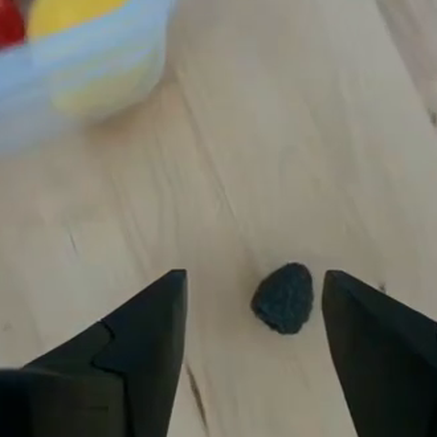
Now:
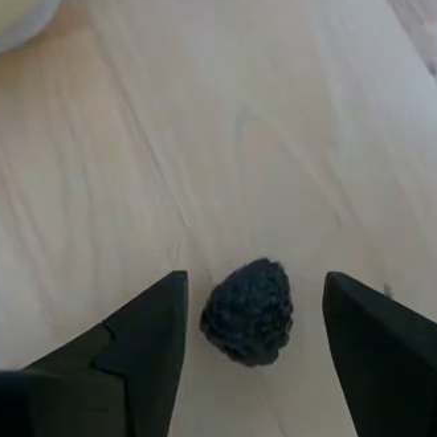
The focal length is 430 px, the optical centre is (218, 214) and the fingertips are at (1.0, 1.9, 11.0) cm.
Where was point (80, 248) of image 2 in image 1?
[168, 246]
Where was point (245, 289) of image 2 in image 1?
[282, 283]
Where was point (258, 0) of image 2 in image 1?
[300, 63]
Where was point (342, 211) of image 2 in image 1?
[355, 226]
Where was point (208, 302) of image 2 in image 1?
[256, 291]
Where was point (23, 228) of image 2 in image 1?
[130, 230]
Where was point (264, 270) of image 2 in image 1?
[294, 271]
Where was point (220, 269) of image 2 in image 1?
[265, 268]
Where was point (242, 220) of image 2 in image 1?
[282, 232]
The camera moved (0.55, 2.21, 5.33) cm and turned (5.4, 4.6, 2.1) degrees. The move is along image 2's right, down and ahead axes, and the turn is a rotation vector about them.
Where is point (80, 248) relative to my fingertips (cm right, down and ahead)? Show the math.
Match in image 1: (168, 246)
Lens distortion: small
With the camera's turn undone = (168, 246) rotated by (-5.4, -4.6, -2.1) degrees = (134, 290)
Shift in x = 134 - 80 = 54 px
Pixels from centre = 134 - 218 = -84 px
Depth = (focal length · move right - pixels from centre · move ahead) / shift = (430 · 0.55 - (-84) · 5.33) / 54 = (236.5 - (-447.72)) / 54 = 684.22 / 54 = 12.7 cm
Right of the camera = (x - centre x) · depth / focal length = (80 - 218) · 12.7 / 430 = -4.1 cm
Down from the camera = (y - centre y) · depth / focal length = (248 - 214) · 12.7 / 430 = 1.0 cm
Offset = (right, down, depth) - fingertips = (-4.1, 1.0, 12.7) - (1.0, 1.9, 11.0) = (-5.1, -0.9, 1.7) cm
Between the fingers? no
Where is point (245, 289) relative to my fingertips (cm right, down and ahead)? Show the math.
Match in image 1: (282, 283)
Lens distortion: small
With the camera's turn undone = (282, 283) rotated by (-5.4, -4.6, -2.1) degrees = (251, 323)
Shift in y = 323 - 289 = 34 px
Pixels from centre = 323 - 214 = 109 px
Depth = (focal length · move down - pixels from centre · move ahead) / shift = (430 · 2.21 - 109 · 5.33) / 34 = (950.3 - 580.97) / 34 = 369.33 / 34 = 10.9 cm
Right of the camera = (x - centre x) · depth / focal length = (245 - 218) · 10.9 / 430 = 0.7 cm
Down from the camera = (y - centre y) · depth / focal length = (289 - 214) · 10.9 / 430 = 1.9 cm
Offset = (right, down, depth) - fingertips = (0.7, 1.9, 10.9) - (1.0, 1.9, 11.0) = (-0.3, 0.0, -0.1) cm
Between the fingers? yes
